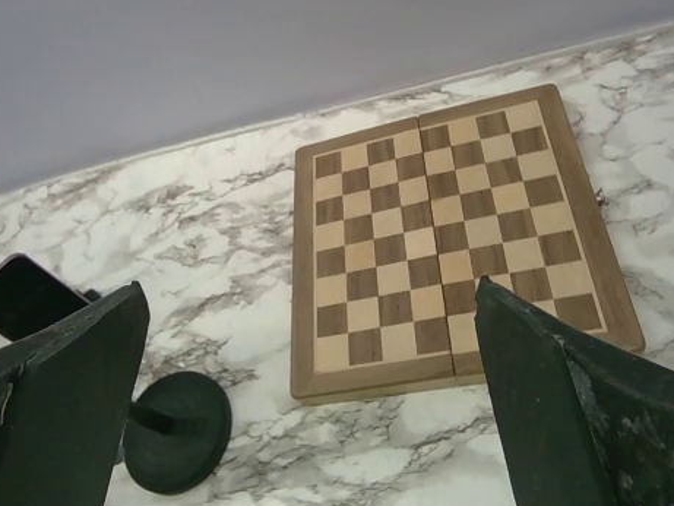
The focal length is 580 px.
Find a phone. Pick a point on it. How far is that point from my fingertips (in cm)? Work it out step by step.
Where the fingertips would meet: pixel (309, 300), depth ≈ 14.9 cm
Phone: pixel (22, 300), depth ≈ 53.8 cm
Ahead = object depth - fingertip depth = 53.8 - 14.9 = 38.9 cm
Right of the fingertips ≈ -28.7 cm
Down from the fingertips ≈ 5.3 cm
Straight-line distance = sqrt(ahead^2 + right^2 + down^2) = sqrt(38.9^2 + (-28.7)^2 + 5.3^2) = 48.6 cm
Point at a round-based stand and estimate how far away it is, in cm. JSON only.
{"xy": [177, 432], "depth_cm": 53.4}
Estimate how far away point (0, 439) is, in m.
0.086
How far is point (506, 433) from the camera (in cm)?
12.4
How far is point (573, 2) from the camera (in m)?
0.600
